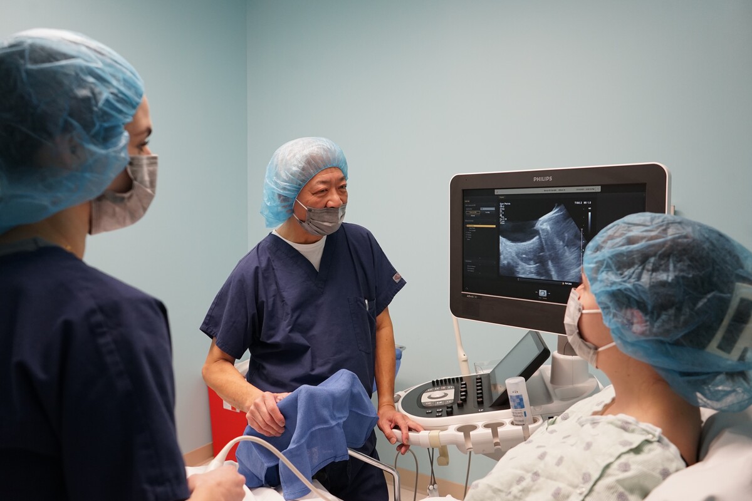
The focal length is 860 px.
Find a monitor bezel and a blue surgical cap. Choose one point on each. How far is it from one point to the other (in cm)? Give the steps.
Monitor bezel: pixel (526, 180), depth ≈ 181.4 cm
Blue surgical cap: pixel (296, 173), depth ≈ 193.3 cm
Offset in the image plane ≈ 49.9 cm
Depth offset = 193.3 - 181.4 = 11.9 cm
Total distance = √(offset in the image plane² + depth offset²) = √(49.9² + 11.9²) = 51.3 cm
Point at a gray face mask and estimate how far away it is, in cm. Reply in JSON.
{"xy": [128, 200], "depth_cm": 124.3}
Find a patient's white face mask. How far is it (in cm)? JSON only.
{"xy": [574, 330], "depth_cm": 150.6}
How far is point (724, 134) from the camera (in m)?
2.18
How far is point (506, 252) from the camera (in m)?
1.86
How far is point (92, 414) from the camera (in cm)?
110.0
